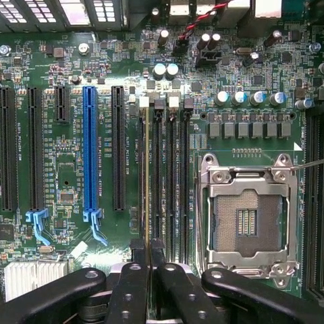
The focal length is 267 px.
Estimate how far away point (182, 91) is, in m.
0.197
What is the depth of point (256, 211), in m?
0.197
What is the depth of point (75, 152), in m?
0.199
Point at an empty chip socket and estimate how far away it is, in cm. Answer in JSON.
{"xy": [246, 219], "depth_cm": 19.7}
